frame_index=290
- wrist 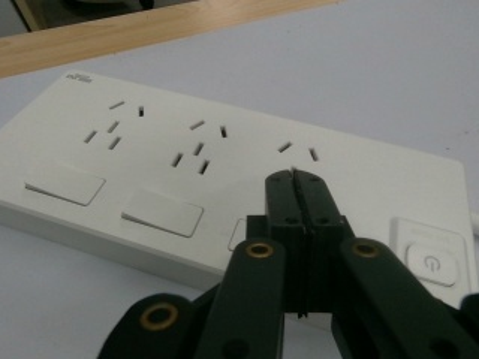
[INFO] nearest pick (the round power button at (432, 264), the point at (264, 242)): point at (264, 242)
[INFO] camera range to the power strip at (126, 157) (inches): 5.8
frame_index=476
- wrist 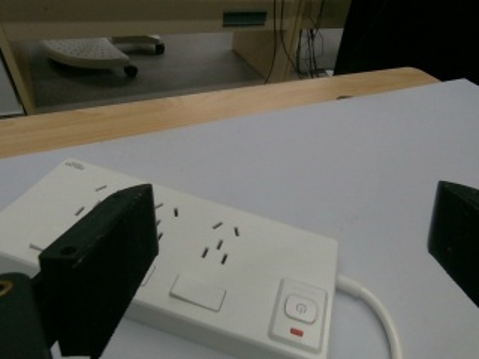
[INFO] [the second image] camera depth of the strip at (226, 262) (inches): 7.9
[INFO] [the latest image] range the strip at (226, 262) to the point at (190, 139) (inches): 6.5
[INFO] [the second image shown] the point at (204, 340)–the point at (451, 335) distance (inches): 6.3
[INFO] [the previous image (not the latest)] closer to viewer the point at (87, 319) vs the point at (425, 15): point at (87, 319)
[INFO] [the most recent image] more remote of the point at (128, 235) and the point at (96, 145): point at (96, 145)
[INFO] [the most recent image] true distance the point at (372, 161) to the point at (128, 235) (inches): 12.1
